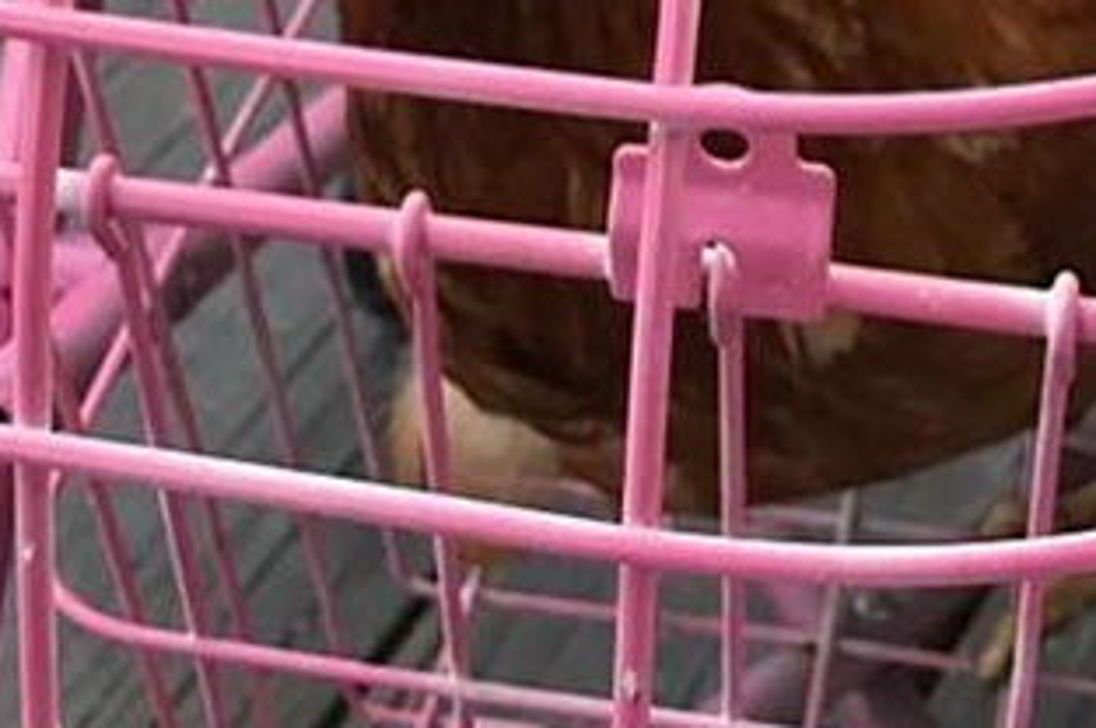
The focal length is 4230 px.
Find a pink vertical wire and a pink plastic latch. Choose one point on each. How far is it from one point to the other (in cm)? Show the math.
Pink vertical wire: at (670, 141), depth ≈ 58.5 cm
Pink plastic latch: at (737, 218), depth ≈ 59.7 cm
Offset across the image ≈ 1.5 cm
Depth offset = 59.7 − 58.5 = 1.2 cm
Distance = √(offset across the image² + depth offset²) = √(1.5² + 1.2²) = 1.9 cm
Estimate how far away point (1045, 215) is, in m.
0.826
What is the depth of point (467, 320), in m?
0.824
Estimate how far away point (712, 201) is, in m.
0.598
